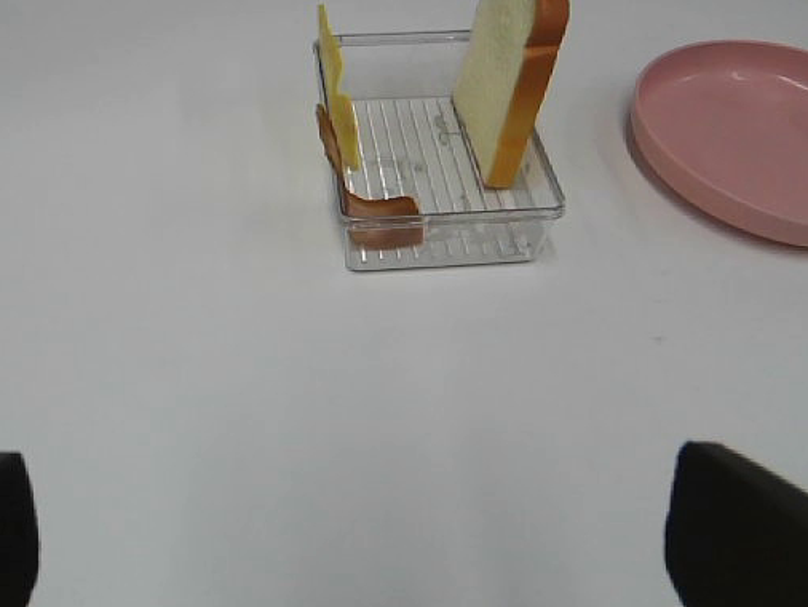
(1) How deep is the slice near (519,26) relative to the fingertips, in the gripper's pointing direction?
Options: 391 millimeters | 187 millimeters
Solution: 391 millimeters
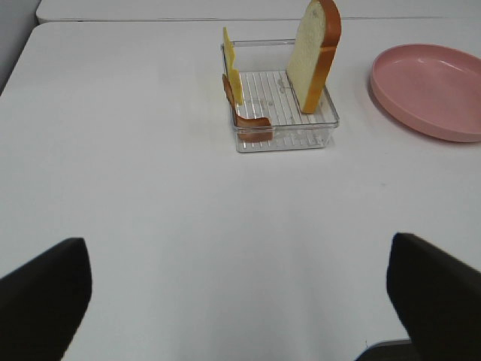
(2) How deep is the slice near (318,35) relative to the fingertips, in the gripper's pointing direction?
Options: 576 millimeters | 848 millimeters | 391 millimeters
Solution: 391 millimeters
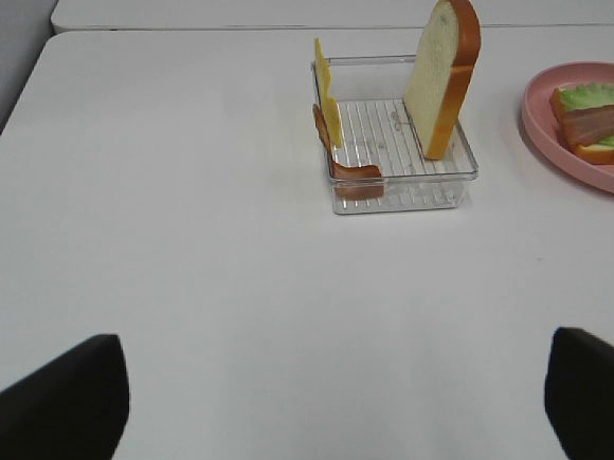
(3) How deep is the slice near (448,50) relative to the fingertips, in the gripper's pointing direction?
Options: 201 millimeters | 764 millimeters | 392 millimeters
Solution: 392 millimeters
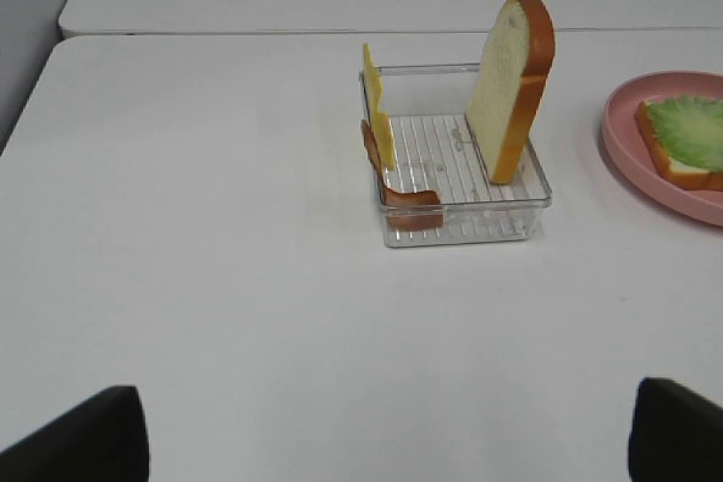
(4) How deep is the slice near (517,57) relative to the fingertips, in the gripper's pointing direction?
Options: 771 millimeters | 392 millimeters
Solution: 392 millimeters
